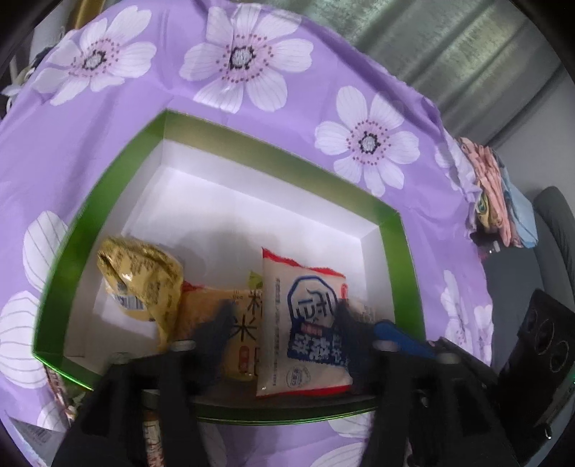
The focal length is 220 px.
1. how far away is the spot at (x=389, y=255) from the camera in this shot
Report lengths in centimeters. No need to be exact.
23 cm, roughly.
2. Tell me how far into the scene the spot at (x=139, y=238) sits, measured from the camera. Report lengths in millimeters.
Its depth is about 157 mm.
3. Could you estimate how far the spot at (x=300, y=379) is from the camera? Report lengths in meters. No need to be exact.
Close to 0.11 m.
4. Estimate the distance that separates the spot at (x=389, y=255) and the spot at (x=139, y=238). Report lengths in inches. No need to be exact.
approx 10 in
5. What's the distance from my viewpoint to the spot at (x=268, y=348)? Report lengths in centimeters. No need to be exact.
Somewhere near 11 cm.
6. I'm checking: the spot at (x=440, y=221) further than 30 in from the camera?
no
